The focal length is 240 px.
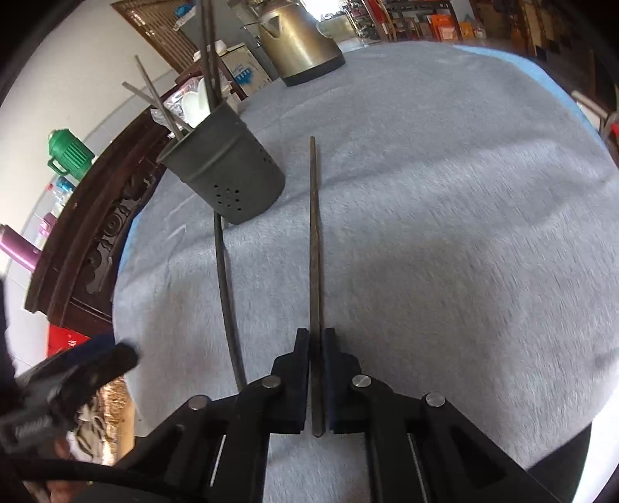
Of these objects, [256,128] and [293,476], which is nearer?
[293,476]

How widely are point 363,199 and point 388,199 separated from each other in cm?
1.8

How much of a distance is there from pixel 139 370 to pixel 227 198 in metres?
0.22

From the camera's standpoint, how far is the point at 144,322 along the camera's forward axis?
231 mm

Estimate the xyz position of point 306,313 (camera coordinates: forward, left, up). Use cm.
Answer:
(14.0, 0.4, -2.4)

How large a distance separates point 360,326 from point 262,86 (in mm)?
2520

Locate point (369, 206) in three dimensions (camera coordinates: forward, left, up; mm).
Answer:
(154, -38, 45)

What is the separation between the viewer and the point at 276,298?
15.5 centimetres

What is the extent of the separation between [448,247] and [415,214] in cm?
3.1

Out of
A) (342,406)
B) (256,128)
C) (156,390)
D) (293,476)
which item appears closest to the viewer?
(342,406)

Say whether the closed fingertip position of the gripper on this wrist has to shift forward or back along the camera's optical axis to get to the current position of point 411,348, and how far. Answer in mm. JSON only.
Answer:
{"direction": "back", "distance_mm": 24}

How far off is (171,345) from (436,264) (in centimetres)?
22.4

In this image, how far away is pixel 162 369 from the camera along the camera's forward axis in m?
0.18

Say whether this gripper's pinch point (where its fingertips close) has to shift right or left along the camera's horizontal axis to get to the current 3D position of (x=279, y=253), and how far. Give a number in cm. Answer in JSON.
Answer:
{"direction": "left", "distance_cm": 2.6}

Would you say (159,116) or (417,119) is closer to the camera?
(417,119)

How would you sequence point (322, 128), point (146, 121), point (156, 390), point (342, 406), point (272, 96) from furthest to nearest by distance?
point (146, 121) > point (272, 96) > point (322, 128) > point (156, 390) > point (342, 406)

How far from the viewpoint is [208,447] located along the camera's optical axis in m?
0.05

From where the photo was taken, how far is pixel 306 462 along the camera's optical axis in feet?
0.32

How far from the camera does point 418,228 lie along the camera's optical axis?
13.1 centimetres

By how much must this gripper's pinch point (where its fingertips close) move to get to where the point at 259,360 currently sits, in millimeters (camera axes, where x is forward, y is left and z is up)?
(10, 35, -18)

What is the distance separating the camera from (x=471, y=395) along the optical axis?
81 millimetres

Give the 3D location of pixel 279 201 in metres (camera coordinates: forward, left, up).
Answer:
(0.201, 0.030, 0.062)

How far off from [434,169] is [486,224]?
58 mm

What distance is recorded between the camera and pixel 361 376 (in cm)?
8.0

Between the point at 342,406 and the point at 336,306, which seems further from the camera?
the point at 336,306

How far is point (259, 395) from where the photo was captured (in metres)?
0.07

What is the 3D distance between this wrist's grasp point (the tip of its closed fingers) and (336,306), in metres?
0.02
